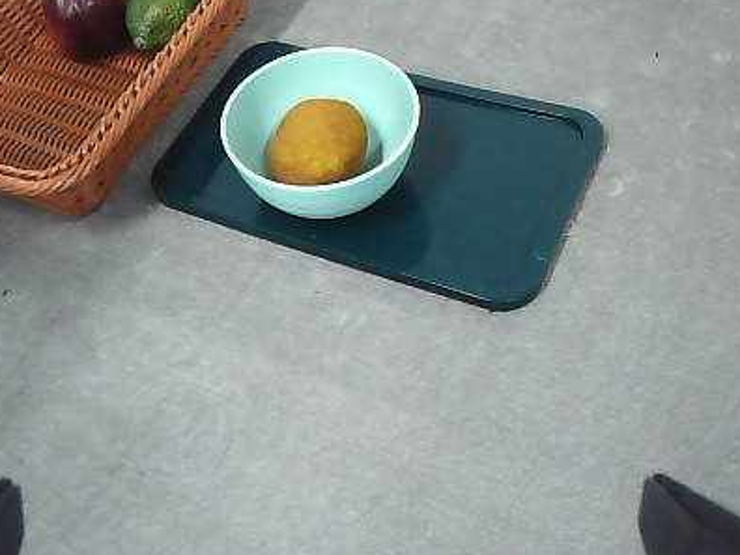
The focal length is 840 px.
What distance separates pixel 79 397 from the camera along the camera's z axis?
1.544 ft

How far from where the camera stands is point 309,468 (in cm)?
43.5

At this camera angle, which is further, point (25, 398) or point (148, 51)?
point (148, 51)

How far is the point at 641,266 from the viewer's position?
494 millimetres

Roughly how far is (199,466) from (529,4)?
41.8 centimetres

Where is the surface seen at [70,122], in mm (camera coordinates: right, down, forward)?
(-213, -110, 595)

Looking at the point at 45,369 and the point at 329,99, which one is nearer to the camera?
the point at 45,369

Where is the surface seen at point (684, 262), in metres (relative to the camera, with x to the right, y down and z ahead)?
(0.180, -0.008, 0.493)

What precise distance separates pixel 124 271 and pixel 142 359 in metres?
0.069

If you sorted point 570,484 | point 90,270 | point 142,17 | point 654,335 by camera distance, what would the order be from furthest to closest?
point 142,17, point 90,270, point 654,335, point 570,484

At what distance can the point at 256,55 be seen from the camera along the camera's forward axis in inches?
24.78

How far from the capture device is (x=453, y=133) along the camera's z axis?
0.565 meters

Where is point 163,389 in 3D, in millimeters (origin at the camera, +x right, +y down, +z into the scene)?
(-116, 63, 469)

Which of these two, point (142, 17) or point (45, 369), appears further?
point (142, 17)

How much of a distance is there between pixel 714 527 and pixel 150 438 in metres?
0.388

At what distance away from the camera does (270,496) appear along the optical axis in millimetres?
428

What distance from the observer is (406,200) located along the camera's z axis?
53.5 cm

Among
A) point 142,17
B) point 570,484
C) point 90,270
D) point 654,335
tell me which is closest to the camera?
point 570,484

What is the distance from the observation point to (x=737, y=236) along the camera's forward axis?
501 millimetres

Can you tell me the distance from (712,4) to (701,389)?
0.314 metres

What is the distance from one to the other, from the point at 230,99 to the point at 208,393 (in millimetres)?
181

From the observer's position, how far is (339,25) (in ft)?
2.119

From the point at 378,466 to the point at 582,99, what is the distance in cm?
29.3
